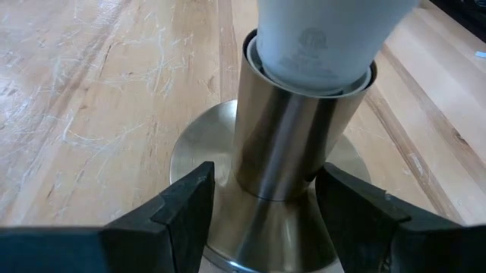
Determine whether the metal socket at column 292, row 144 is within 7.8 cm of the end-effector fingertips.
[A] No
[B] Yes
[B] Yes
